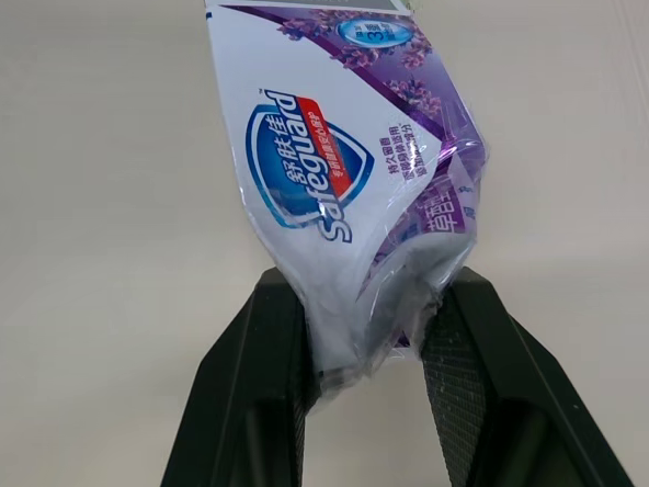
### From where this photo was taken, how far away is the surface at (393, 312)? Use a full sentence.
From the viewpoint of this photo, the surface at (393, 312) is 2.9 inches away.

### What distance is the surface at (487, 298) from the camera at? Use a full sentence.
In camera coordinates, the surface at (487, 298) has a depth of 2.8 inches.

### Which has the larger depth value, the surface at (287, 355) or the surface at (346, 41)? Use a full sentence.
Of the surface at (287, 355) and the surface at (346, 41), the camera is farther from the surface at (346, 41).

### What's the range from the camera to the surface at (312, 226)? Use a full sentence.
The z-distance from the camera to the surface at (312, 226) is 3.0 inches.

### How far away does the surface at (497, 325) sit from the point where this was shot? Use a full sentence.
From the look of it, the surface at (497, 325) is 2.6 inches from the camera.

